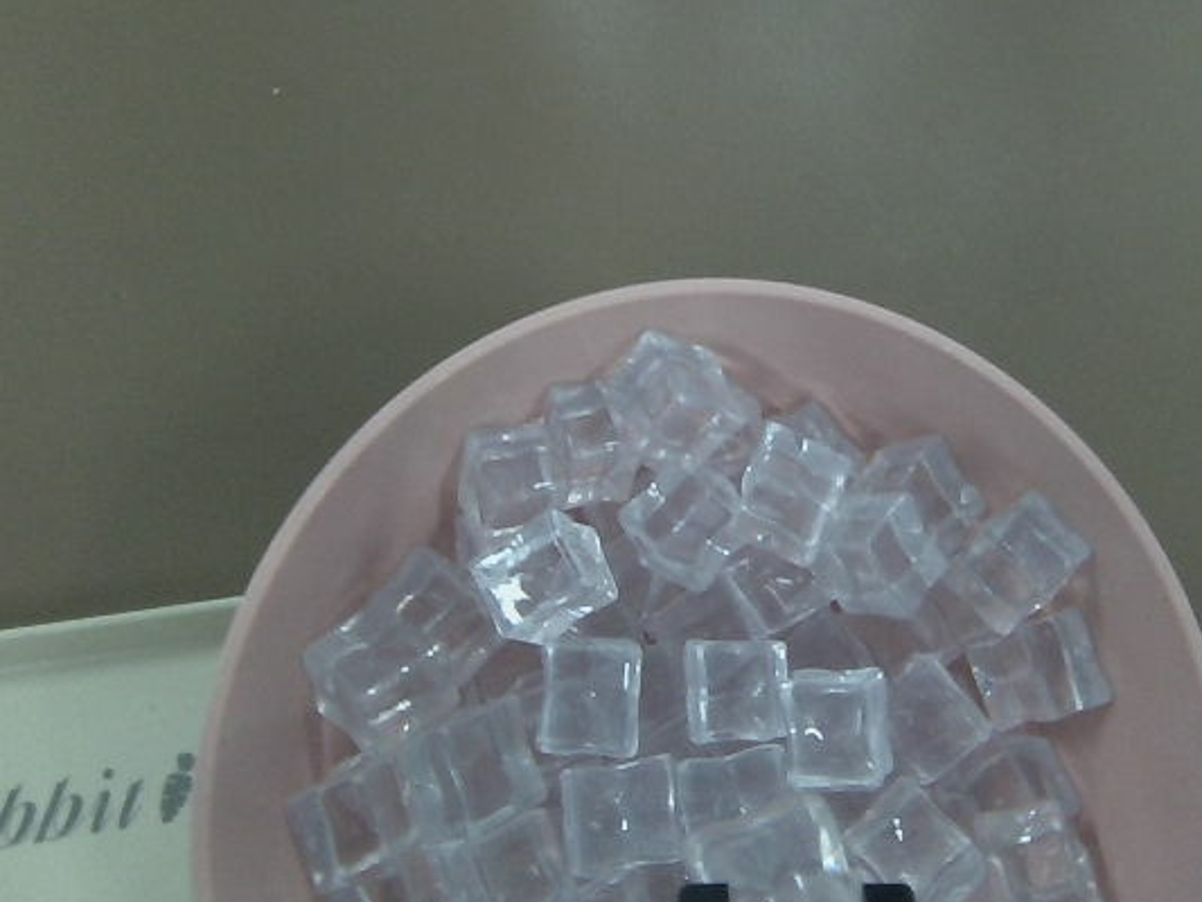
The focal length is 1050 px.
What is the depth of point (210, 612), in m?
0.289
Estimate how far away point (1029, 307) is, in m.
0.353
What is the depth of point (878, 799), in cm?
23.8
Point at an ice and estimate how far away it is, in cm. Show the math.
Location: (734, 677)
Opposite edges: (686, 692), (781, 692)
Size in pixels = 781 - 686 = 95 px
Physical size ≈ 2.1 cm
Depth = focal length * physical size / size in pixels = 1050 * 2.1 / 95 = 23.2 cm
